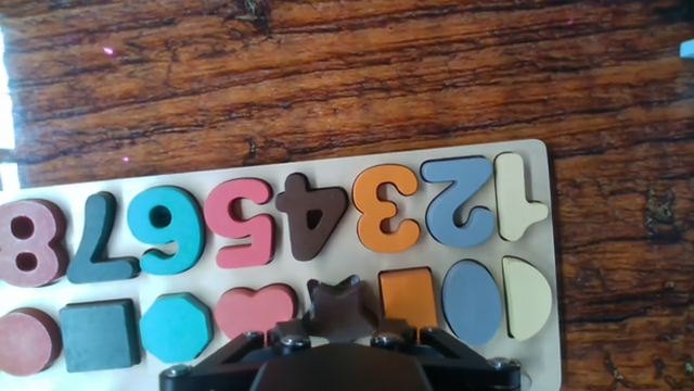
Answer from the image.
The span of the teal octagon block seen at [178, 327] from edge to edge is 35 mm.
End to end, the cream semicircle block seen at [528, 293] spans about 38 mm.
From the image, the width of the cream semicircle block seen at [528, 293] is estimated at 23 mm.
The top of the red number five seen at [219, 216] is 22 mm above the table.
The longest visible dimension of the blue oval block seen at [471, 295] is 42 mm.
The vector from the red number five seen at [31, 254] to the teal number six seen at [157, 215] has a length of 66 mm.
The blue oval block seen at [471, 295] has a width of 28 mm.
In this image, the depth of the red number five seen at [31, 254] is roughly 251 mm.
